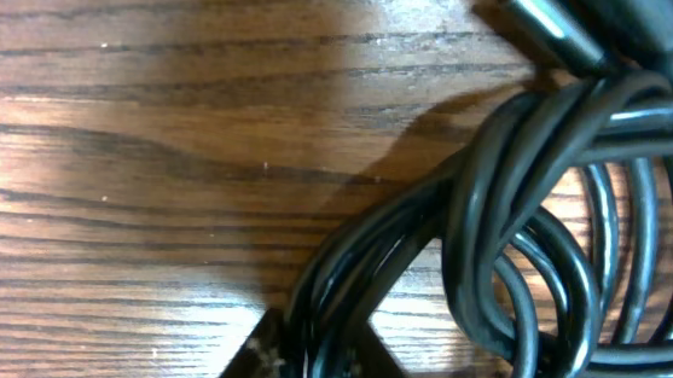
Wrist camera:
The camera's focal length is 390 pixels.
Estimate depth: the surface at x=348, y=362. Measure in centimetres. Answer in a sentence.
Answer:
The estimated depth of the surface at x=348, y=362 from the camera is 8 centimetres.
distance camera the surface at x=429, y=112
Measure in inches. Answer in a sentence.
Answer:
Looking through the camera, the surface at x=429, y=112 is about 3 inches away.
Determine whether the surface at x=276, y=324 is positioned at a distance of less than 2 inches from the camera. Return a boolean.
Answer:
false
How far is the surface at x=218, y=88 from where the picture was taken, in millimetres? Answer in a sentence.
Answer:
From where the picture was taken, the surface at x=218, y=88 is about 75 millimetres away.
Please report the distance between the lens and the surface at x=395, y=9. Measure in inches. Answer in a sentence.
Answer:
In camera coordinates, the surface at x=395, y=9 has a depth of 3 inches.
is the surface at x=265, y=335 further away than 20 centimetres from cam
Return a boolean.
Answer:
false
